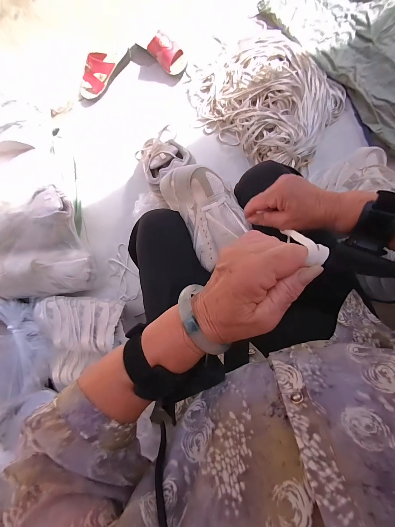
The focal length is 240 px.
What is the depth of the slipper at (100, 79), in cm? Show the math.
Edges: (103, 53), (91, 99)
Actual size across the view ≈ 17.2 cm
Size in the image = sqrt((103 - 91)^2 + (99 - 53)^2) = 48 px
Distance from the camera = focal length * actual size / size in the image = 240 * 17.2 / 48 = 86.0 cm
